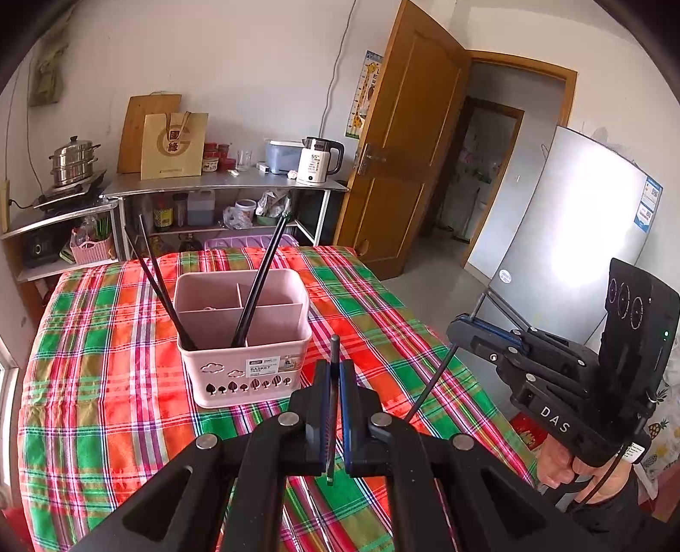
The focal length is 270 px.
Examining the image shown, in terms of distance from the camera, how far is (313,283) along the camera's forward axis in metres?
0.57

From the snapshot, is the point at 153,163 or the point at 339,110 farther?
the point at 339,110

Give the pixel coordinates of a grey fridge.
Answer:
(568,226)

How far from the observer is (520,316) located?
85.9 cm

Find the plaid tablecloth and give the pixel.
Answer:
[103, 406]

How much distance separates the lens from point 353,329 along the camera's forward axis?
1.541 feet

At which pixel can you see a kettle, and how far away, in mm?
(318, 161), 1187 mm

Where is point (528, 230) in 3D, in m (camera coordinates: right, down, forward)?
(0.718, -0.189, 0.814)

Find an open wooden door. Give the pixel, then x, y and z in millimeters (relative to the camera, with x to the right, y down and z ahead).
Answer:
(404, 140), at (381, -811, 1389)

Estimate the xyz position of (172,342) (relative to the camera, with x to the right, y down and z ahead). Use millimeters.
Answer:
(-253, 95, 332)

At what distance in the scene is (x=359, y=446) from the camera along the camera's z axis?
2.60 inches

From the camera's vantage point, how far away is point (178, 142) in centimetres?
93.5

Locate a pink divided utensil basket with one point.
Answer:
(243, 367)

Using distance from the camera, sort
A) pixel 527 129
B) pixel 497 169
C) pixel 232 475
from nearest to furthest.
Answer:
pixel 232 475, pixel 527 129, pixel 497 169

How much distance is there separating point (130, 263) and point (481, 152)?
4.00 m

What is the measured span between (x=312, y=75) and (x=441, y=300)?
195.2cm

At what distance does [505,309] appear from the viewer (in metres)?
0.91

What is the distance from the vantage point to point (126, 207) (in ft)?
2.82

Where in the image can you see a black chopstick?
(332, 410)

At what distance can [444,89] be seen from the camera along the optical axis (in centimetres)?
129.9

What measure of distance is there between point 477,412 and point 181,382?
45.9 centimetres

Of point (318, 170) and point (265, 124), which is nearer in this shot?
point (318, 170)

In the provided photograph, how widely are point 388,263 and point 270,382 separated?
5.885 feet
